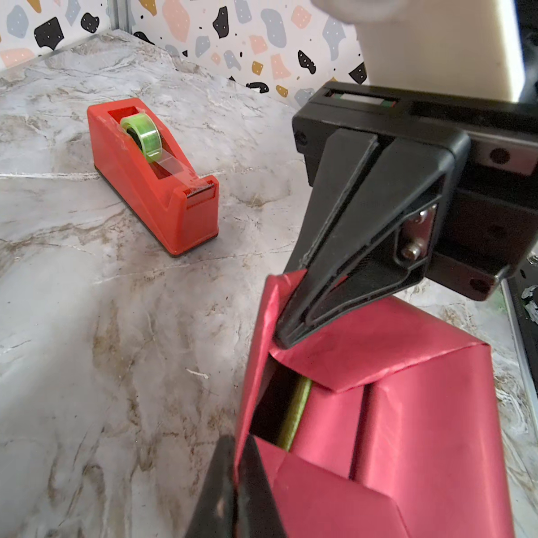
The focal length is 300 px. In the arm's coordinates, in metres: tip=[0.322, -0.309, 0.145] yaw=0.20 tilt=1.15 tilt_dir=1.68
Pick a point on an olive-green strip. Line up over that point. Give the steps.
Olive-green strip: at (295, 409)
Spot straight below the gripper: (195, 501)
Error right in the image ≈ 0.021 m
Error up in the image ≈ 0.015 m
Image right, in the arm's axes = (cos(yaw), sin(yaw)) = (cos(0.20), sin(0.20)) = (0.980, 0.199)
Image up, in the arm's axes = (-sin(yaw), cos(yaw)) = (-0.199, 0.980)
Move = error right * image right + error up * image up = 0.021 * (0.980, 0.199) + 0.015 * (-0.199, 0.980) = (0.018, 0.019) m
Target = tip + move = (0.322, -0.309) + (0.018, 0.019) = (0.340, -0.290) m
Length of the move = sqrt(0.018^2 + 0.019^2) = 0.026 m
Already lined up (within 0.02 m)? 0.026 >= 0.02, so no
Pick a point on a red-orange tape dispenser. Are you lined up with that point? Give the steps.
Red-orange tape dispenser: at (154, 178)
Spot straight below the gripper: (195, 501)
Error right in the image ≈ -0.062 m
Error up in the image ≈ 0.223 m
Image right, in the arm's axes = (cos(yaw), sin(yaw)) = (cos(0.20), sin(0.20)) = (0.980, 0.199)
Image up, in the arm's axes = (-sin(yaw), cos(yaw)) = (-0.199, 0.980)
Move = error right * image right + error up * image up = -0.062 * (0.980, 0.199) + 0.223 * (-0.199, 0.980) = (-0.105, 0.206) m
Target = tip + move = (0.322, -0.309) + (-0.105, 0.206) = (0.217, -0.103) m
Length of the move = sqrt((-0.105)^2 + 0.206^2) = 0.231 m
Lined up (within 0.02 m)? 0.231 >= 0.02, so no
